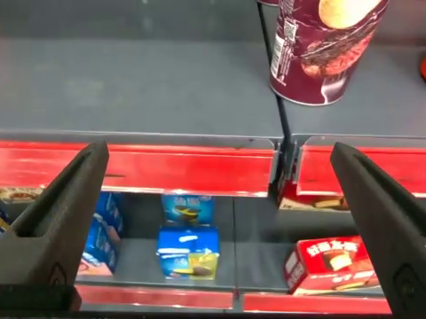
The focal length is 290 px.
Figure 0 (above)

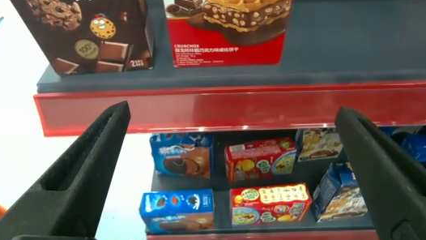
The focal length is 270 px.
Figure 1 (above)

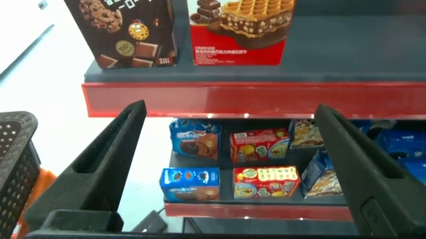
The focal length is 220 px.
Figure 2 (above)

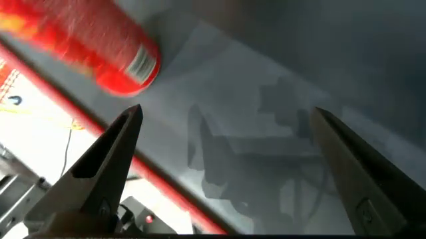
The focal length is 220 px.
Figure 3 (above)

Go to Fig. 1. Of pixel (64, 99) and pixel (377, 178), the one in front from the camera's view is pixel (377, 178).
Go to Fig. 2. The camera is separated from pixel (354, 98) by 23.9 cm.
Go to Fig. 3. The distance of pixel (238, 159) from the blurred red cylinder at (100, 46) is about 15.0 cm.
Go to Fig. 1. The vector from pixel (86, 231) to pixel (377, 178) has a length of 10.1 cm.
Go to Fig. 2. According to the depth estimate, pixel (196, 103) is 25.5 cm from the camera.
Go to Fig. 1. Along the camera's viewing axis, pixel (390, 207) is 8.6 cm out.
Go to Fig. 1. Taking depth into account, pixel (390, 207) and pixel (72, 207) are 10.0 cm apart.
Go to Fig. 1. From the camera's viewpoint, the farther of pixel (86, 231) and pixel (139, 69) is pixel (139, 69).
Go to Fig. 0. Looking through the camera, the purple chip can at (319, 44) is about 20.9 cm away.
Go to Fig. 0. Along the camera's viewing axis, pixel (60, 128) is 22.9 cm out.
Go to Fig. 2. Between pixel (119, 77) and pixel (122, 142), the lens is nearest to pixel (122, 142).
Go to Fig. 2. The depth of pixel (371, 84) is 23.2 cm.
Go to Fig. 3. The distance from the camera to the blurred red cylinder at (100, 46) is 16.6 cm.
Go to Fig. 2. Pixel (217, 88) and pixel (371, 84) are 16.4 cm apart.
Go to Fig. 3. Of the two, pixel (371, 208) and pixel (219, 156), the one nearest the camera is pixel (371, 208).
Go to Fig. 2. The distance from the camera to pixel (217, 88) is 24.3 cm.
